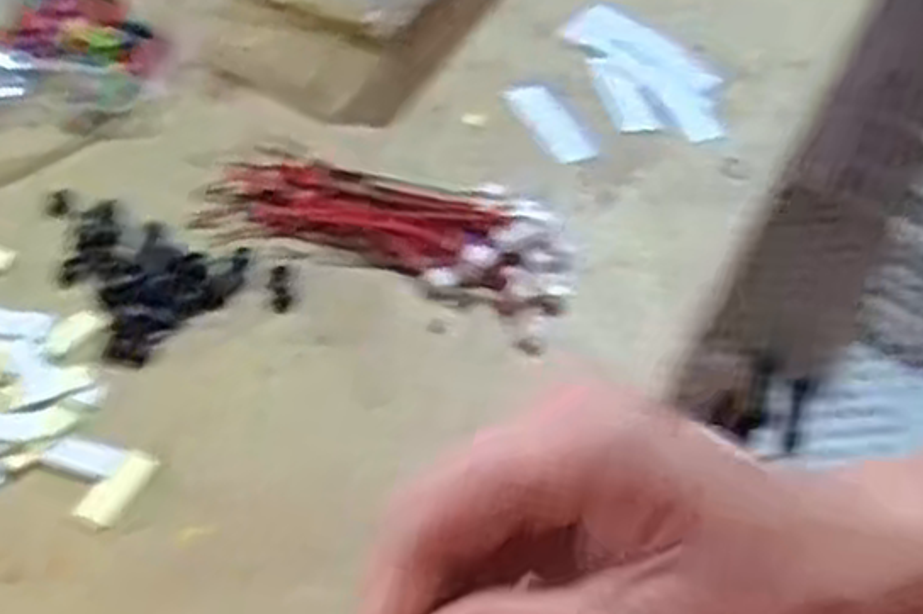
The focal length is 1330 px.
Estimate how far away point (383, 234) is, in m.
0.480
